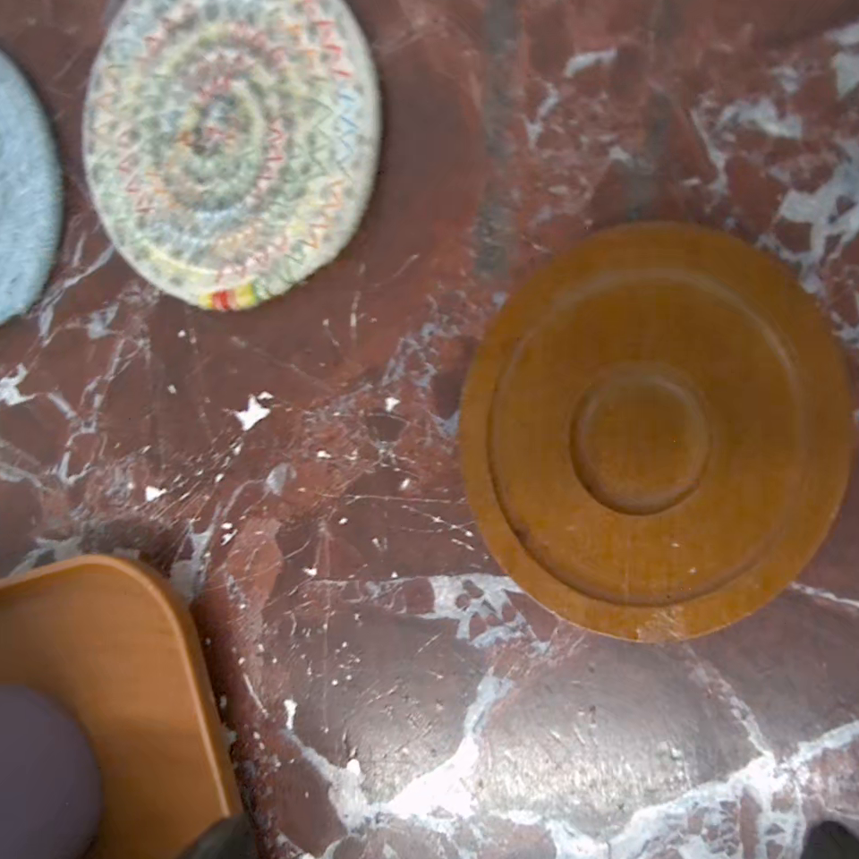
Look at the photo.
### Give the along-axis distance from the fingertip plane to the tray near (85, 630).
Looks like 4.9 inches.

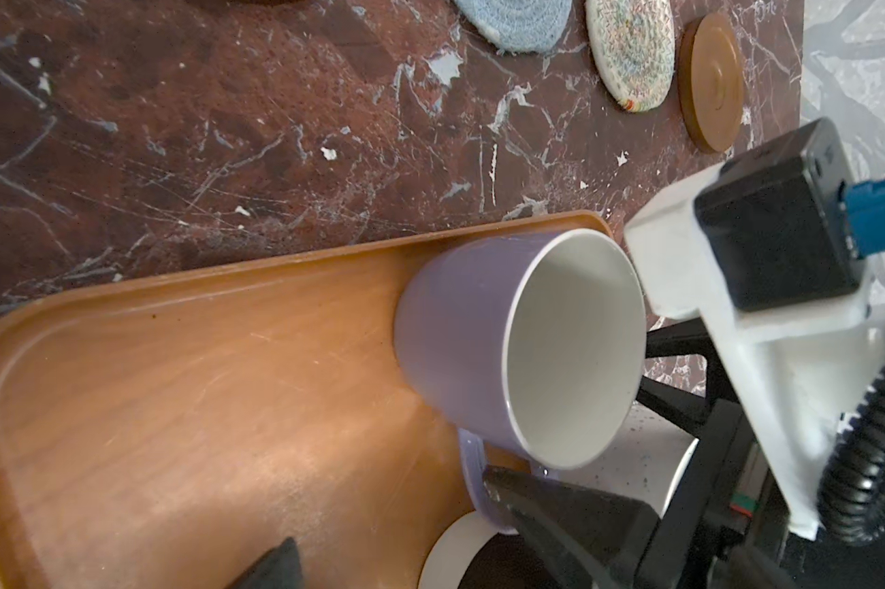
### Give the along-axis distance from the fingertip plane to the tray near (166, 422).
Looks like 2.7 inches.

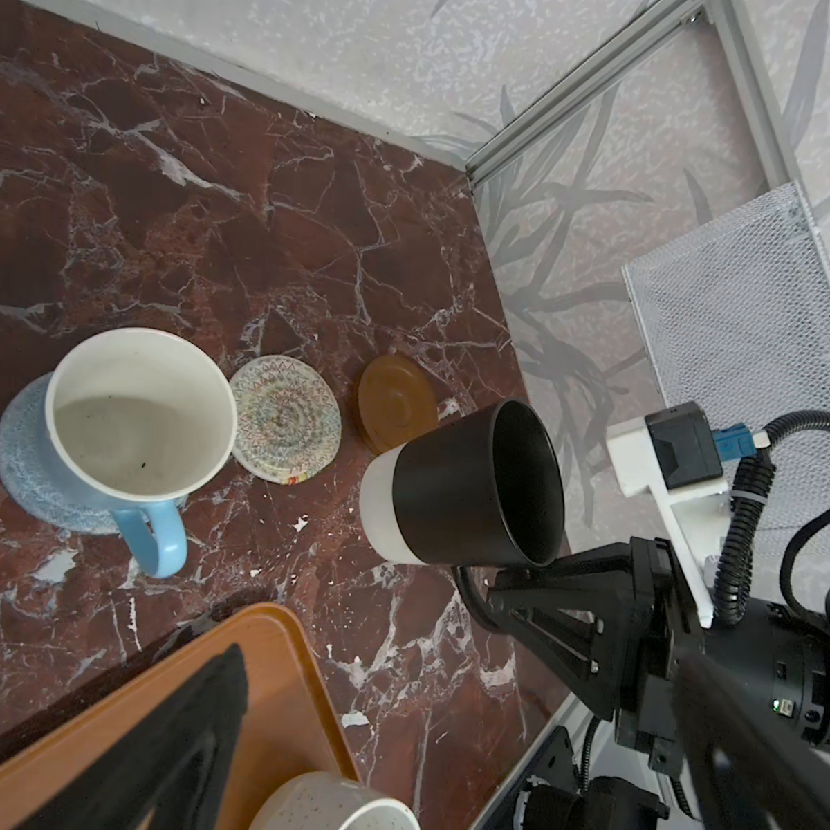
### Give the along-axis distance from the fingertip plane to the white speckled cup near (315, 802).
Looks like 3.8 inches.

